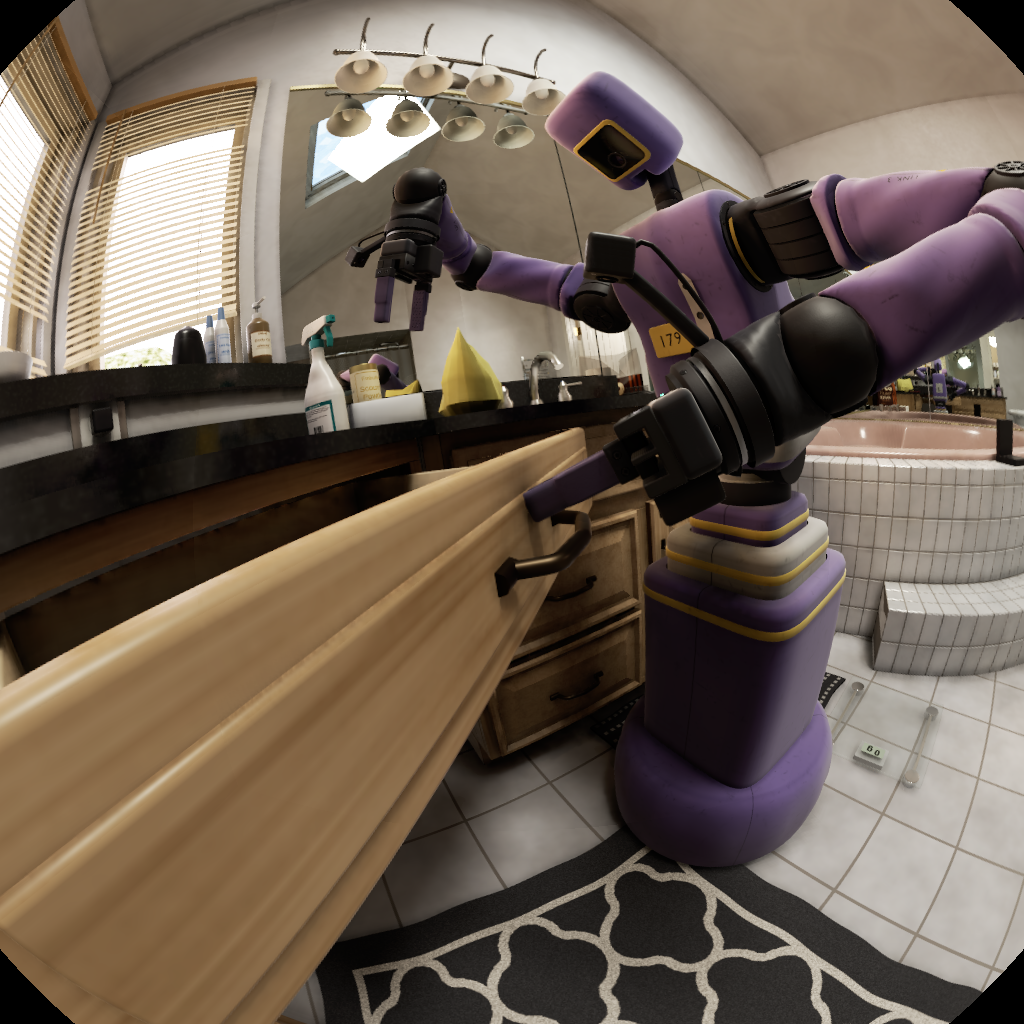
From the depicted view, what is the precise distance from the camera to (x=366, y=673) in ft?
0.300

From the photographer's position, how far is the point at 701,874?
441 millimetres

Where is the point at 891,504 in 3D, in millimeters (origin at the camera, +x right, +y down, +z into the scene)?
(1081, -21, 797)

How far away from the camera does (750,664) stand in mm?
408

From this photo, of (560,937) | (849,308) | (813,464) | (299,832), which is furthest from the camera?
(813,464)

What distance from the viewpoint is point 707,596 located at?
46.0 cm

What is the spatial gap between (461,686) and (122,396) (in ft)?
2.598

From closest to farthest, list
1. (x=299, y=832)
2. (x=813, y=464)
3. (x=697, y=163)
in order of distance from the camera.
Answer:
(x=299, y=832) < (x=813, y=464) < (x=697, y=163)

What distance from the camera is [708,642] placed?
18.31 inches

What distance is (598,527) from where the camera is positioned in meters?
0.746

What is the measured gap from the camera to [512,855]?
1.875 ft

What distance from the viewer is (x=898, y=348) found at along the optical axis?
0.121 meters

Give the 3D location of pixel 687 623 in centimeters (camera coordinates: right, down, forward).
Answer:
(23.5, 14.9, 49.5)

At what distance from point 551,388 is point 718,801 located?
119.6 cm

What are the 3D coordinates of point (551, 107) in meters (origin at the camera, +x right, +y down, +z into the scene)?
(0.155, -1.592, 1.024)

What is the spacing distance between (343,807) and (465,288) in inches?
27.94

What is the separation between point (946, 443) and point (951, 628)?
5.226 feet

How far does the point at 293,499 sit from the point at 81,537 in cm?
49.7

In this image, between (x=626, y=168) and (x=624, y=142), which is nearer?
(x=624, y=142)

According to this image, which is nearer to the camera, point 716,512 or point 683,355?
point 683,355

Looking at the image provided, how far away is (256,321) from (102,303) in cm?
54.6

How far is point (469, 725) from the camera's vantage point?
14.6cm
